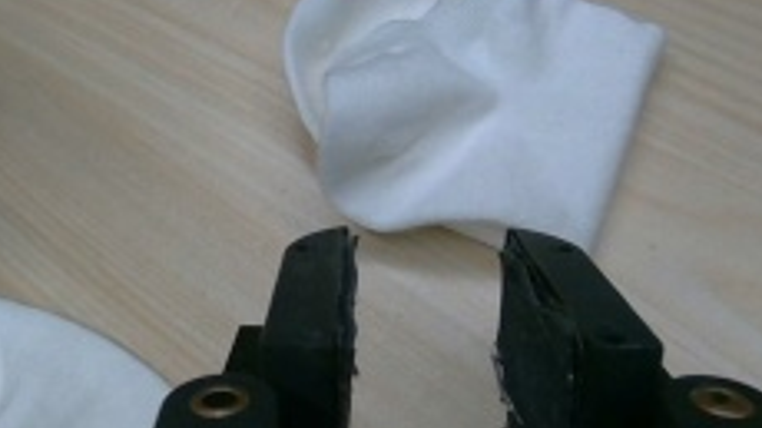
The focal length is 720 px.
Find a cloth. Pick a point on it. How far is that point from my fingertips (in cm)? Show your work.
Where the fingertips would meet: at (420, 283), depth ≈ 11.2 cm
Cloth: at (468, 81), depth ≈ 18.8 cm
Ahead = object depth − fingertip depth = 18.8 − 11.2 = 7.6 cm
Right of the fingertips ≈ 1.9 cm
Down from the fingertips ≈ -4.8 cm
Distance = √(ahead² + right² + down²) = √(7.6² + 1.9² + (-4.8)²) = 9.2 cm
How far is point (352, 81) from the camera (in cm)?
17.3
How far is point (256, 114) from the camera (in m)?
0.210
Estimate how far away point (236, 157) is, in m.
0.203
